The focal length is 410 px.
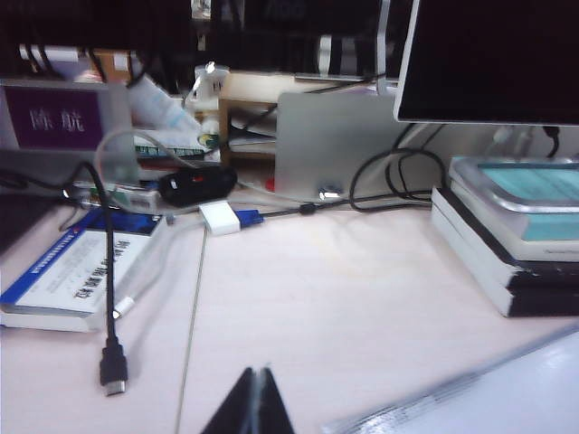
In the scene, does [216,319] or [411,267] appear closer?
[216,319]

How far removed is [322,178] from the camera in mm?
621

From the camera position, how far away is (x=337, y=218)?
22.97 inches

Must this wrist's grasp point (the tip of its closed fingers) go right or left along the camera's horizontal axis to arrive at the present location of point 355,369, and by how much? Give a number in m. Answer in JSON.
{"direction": "right", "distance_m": 0.059}

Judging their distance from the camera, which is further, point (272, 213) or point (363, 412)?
point (272, 213)

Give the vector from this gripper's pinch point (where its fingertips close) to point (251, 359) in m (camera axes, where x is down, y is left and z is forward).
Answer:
(0.084, 0.030, 0.259)

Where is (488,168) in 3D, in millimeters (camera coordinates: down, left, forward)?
(-63, -243, 525)

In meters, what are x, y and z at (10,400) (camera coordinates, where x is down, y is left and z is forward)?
(0.135, 0.212, 0.302)

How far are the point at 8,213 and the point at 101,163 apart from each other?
0.410 feet

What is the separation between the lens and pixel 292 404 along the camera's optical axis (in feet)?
1.05

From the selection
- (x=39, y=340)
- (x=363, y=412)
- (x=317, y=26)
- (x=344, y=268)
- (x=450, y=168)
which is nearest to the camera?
(x=363, y=412)

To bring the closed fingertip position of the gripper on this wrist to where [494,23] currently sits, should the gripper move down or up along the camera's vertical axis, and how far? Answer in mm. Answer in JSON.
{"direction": "up", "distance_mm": 218}

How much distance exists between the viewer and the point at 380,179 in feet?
2.04

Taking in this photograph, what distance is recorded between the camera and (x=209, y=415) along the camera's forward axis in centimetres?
30.6

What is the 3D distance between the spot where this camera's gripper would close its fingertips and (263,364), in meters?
0.27

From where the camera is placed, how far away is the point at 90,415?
298 mm

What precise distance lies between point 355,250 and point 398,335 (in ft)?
0.48

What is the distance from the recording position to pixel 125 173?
572 mm

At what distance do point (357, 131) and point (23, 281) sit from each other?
1.430 ft

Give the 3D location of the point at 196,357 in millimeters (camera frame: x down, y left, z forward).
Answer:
(119, 86, 352)

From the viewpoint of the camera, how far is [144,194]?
21.95 inches

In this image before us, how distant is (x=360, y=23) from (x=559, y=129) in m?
0.32

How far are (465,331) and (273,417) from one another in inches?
14.61

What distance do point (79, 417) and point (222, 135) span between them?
43.2 cm

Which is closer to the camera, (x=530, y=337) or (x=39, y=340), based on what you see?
(x=39, y=340)

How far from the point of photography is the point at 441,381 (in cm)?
34.9

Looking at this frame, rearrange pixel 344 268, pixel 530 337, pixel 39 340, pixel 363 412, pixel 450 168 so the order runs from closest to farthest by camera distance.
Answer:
1. pixel 363 412
2. pixel 39 340
3. pixel 530 337
4. pixel 344 268
5. pixel 450 168
